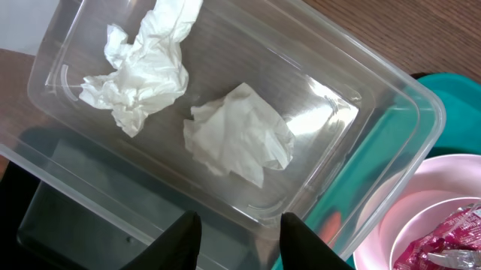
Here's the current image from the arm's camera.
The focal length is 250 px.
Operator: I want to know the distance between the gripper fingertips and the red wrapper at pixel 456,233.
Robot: 9.5 inches.
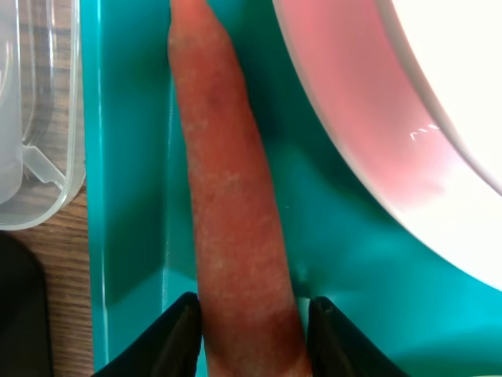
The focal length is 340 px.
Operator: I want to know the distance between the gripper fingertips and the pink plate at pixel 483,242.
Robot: 2.3 inches.
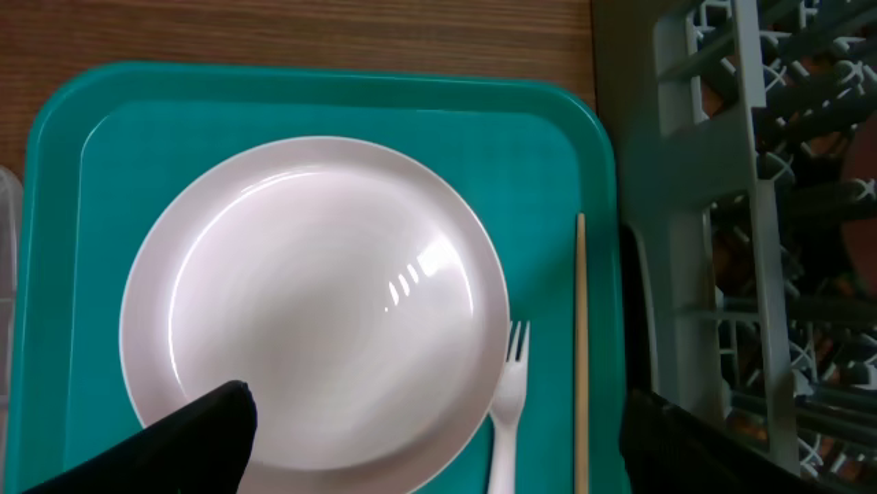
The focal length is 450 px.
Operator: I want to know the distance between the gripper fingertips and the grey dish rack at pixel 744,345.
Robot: 9.5 inches.
